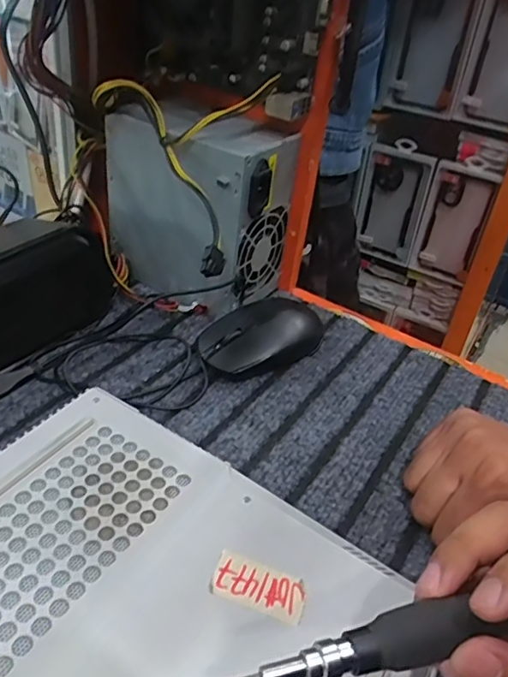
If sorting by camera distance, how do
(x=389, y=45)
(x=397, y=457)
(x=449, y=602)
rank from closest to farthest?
(x=449, y=602)
(x=397, y=457)
(x=389, y=45)

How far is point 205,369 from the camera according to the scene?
425 mm

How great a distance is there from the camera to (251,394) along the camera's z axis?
16.68 inches

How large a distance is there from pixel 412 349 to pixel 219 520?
10.44 inches

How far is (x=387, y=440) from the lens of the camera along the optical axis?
399 millimetres

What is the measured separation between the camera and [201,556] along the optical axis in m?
0.284

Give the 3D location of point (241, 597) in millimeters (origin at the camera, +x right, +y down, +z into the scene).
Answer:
(-6, 125, 270)

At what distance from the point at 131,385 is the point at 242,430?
92 mm

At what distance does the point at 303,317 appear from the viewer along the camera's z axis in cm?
46.6

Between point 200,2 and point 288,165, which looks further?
point 288,165

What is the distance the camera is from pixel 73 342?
44.3 centimetres

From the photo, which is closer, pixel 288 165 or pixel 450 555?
pixel 450 555

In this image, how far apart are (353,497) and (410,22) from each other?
0.724m

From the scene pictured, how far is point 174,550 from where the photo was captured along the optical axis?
284 millimetres

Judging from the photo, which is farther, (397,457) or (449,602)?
(397,457)

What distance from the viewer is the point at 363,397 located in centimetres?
43.3

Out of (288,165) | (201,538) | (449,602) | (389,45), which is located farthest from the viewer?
(389,45)

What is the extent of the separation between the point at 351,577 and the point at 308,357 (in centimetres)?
20.6

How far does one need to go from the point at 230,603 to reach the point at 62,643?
3.00 inches

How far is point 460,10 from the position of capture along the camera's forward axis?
0.756 m

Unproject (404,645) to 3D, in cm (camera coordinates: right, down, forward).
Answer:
(5.6, 11.3, 20.7)

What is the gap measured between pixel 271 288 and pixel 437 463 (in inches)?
9.74

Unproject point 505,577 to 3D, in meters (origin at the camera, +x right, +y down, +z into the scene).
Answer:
(0.091, 0.087, 0.203)
